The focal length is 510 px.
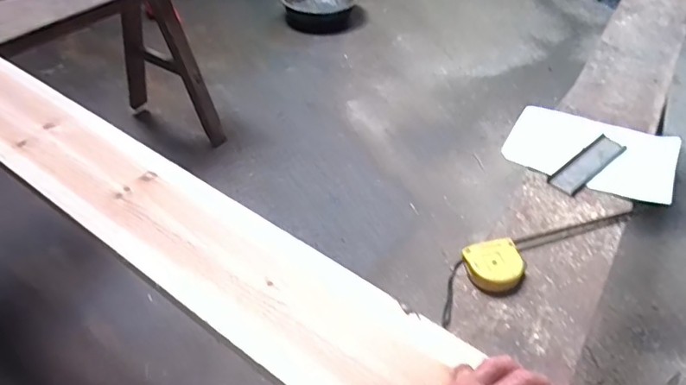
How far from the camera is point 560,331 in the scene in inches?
19.76

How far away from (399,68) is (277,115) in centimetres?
56.6

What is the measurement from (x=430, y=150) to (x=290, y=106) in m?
0.467

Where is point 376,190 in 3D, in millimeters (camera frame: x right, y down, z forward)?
(89, -6, 1351)

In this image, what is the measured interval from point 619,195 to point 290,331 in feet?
1.479

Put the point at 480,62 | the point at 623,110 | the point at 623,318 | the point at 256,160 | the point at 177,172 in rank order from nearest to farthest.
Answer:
1. the point at 177,172
2. the point at 623,110
3. the point at 623,318
4. the point at 256,160
5. the point at 480,62

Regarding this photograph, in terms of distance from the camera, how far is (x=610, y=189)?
2.113 ft

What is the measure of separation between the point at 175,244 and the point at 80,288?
726 millimetres

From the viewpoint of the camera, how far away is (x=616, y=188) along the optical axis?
64.4cm

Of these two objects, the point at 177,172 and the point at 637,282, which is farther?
the point at 637,282

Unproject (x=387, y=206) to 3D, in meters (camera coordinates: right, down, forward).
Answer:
(0.113, 0.036, 1.286)

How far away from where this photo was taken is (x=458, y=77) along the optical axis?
1700 millimetres

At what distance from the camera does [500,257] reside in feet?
1.790

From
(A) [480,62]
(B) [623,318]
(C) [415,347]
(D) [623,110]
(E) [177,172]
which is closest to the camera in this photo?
(C) [415,347]

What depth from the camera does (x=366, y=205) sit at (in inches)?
51.02

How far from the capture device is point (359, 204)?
130.4 cm

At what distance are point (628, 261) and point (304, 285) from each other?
94.9cm

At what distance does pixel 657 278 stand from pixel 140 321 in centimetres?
112.0

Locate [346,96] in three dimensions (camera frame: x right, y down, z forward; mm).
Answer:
(13, -329, 1724)

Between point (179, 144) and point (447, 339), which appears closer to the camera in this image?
point (447, 339)

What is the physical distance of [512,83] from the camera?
1748 millimetres

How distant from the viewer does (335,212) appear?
4.192 feet

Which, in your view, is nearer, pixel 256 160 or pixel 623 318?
pixel 623 318
